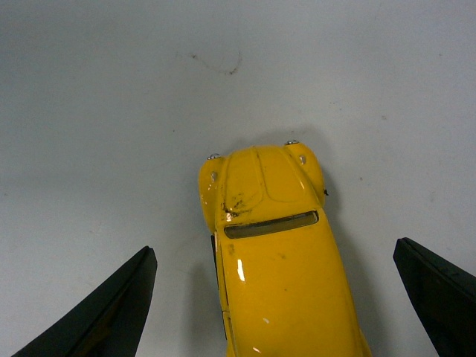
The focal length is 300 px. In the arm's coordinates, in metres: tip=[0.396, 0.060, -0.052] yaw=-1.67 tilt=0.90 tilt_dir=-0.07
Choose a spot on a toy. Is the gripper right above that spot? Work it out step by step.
Toy: pixel (279, 252)
Where the gripper would land: (261, 248)
Offset right in the picture ~ 0.005 m
Offset up in the picture ~ -0.002 m
Picture right, in the arm's axes = (cos(yaw), sin(yaw)) = (cos(-1.67), sin(-1.67)) = (-0.099, -0.995)
Picture up, in the arm's axes = (-sin(yaw), cos(yaw)) = (0.995, -0.099)
Move = offset right * picture right + offset up * picture up = 0.005 * (-0.099, -0.995) + (-0.002) * (0.995, -0.099) = (-0.002, -0.005) m
Target = tip + move = (0.396, 0.060) + (-0.002, -0.005) = (0.394, 0.055) m
Length of the move = sqrt((-0.002)**2 + (-0.005)**2) = 0.005 m
Lined up (within 0.02 m)? 0.005 < 0.02, so yes
